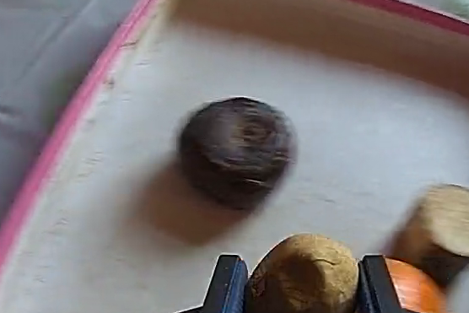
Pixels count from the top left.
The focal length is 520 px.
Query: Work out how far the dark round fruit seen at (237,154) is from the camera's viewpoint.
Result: Approx. 177 millimeters.
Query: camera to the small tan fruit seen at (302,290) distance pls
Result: Approx. 107 millimeters.
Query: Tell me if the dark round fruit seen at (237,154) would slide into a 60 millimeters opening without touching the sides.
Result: Yes.
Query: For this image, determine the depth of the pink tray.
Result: Approx. 192 millimeters.
